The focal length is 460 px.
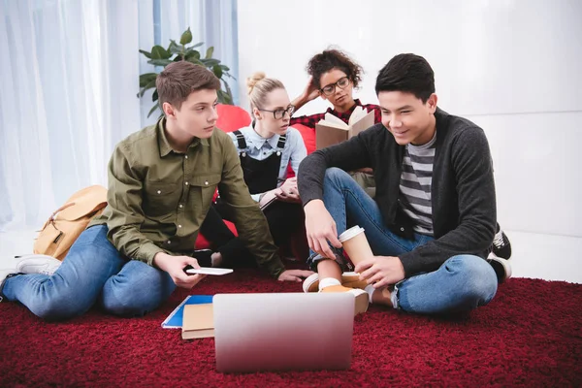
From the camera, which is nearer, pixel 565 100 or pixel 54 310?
pixel 54 310

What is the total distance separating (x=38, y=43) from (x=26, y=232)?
1.08 metres

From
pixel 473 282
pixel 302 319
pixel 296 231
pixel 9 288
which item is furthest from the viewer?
pixel 296 231

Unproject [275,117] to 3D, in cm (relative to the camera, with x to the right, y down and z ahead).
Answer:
(-6, -29, 175)

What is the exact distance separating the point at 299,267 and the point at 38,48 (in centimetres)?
203

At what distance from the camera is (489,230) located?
112 centimetres

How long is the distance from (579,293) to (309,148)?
1.17m

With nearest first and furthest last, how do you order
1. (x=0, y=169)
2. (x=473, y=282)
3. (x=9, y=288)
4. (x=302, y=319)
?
(x=302, y=319)
(x=473, y=282)
(x=9, y=288)
(x=0, y=169)

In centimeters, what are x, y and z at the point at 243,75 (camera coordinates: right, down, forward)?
(-40, -100, 384)

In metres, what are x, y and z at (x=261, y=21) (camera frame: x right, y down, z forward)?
(-0.24, -1.37, 3.63)

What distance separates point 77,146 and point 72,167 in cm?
13

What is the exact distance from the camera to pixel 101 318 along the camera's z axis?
121 centimetres

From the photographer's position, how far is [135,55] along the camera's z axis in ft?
10.1

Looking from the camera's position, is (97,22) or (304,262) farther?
(97,22)

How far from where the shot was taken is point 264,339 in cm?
83

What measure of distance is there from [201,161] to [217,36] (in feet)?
8.59

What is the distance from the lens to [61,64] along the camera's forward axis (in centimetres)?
269

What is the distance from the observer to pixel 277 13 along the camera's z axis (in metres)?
3.51

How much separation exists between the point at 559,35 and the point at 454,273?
2022 mm

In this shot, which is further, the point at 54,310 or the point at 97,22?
the point at 97,22

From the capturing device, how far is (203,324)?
1071mm

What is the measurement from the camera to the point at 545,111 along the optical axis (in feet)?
8.32

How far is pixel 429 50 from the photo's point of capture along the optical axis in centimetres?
283
